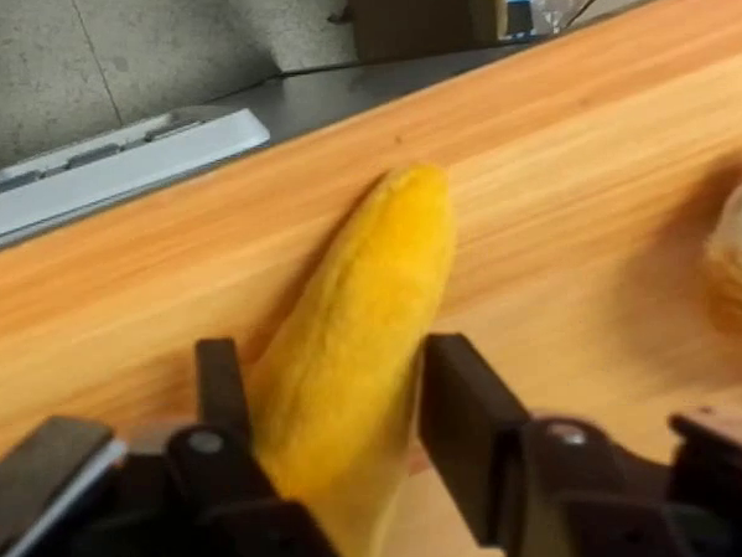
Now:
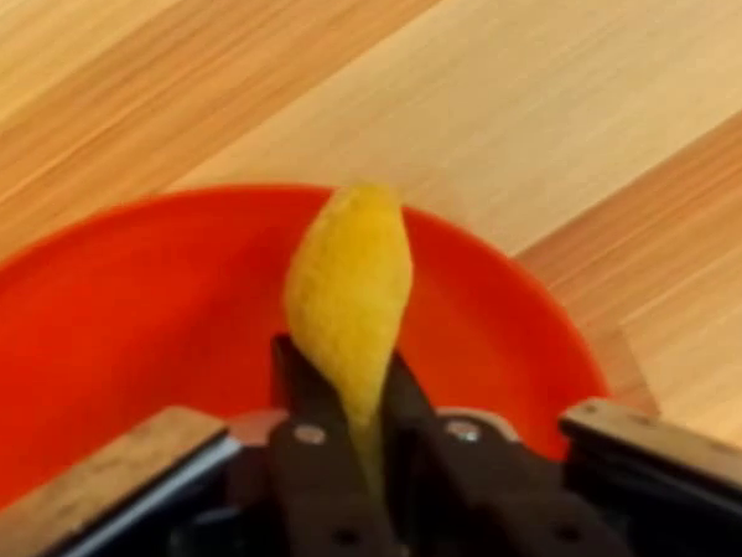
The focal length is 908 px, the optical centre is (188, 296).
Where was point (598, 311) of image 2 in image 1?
out of view
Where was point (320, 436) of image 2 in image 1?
on the gripper
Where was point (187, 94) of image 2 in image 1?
hidden
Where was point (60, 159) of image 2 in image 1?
out of view
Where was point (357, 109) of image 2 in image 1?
out of view
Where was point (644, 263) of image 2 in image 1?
out of view
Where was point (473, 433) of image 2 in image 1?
on the gripper
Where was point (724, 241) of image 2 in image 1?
out of view
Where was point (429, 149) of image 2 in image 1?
out of view
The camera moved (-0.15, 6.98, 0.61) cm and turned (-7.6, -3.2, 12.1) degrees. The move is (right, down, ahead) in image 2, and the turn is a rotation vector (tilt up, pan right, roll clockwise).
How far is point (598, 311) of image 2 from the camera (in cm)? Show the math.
In image 1: out of view, so can't triangulate
Depth ≈ 22.1 cm
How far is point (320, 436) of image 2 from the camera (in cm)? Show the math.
In image 1: it moves with the camera, so can't triangulate
Depth ≈ 12.6 cm
